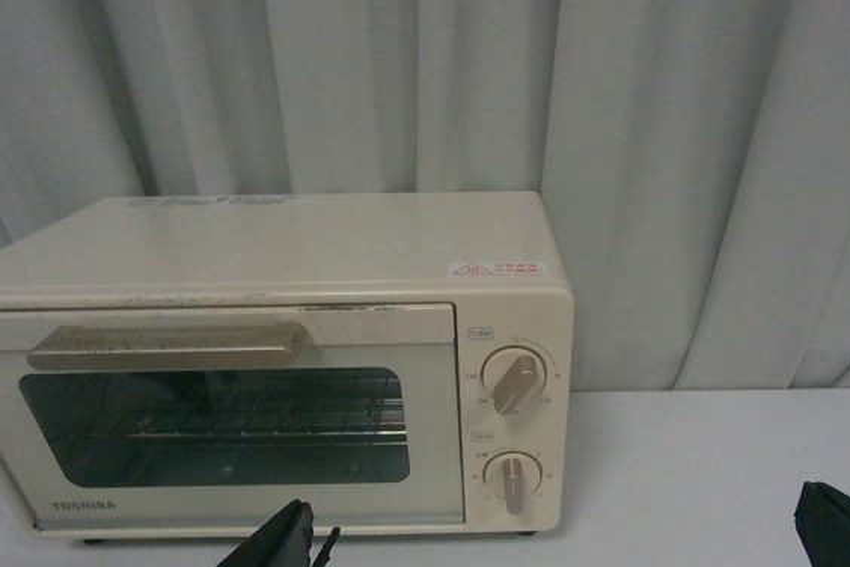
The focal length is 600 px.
Looking at this photo, what's the depth of the handle located at (76, 347)? around 294 mm
Compute the real length of the handle located at (76, 347). around 132 mm
